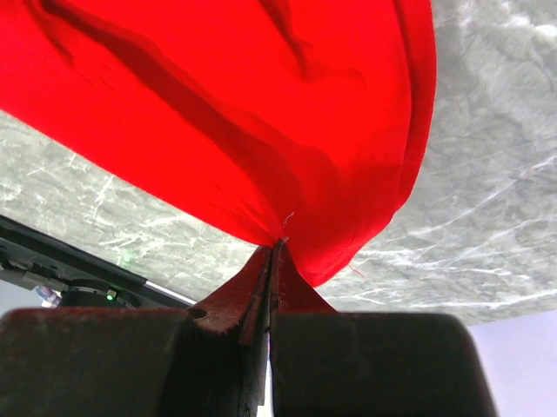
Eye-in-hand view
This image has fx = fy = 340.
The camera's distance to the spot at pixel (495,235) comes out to 20.5 centimeters.
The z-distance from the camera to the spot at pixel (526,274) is 23.4 centimeters.
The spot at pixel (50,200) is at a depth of 22.8 centimeters.
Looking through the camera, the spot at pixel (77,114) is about 16.9 centimeters away.
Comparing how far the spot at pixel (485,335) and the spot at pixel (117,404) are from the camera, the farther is the spot at pixel (485,335).
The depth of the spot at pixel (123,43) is 13.8 centimeters.
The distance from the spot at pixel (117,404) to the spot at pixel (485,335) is 36.2 centimeters.
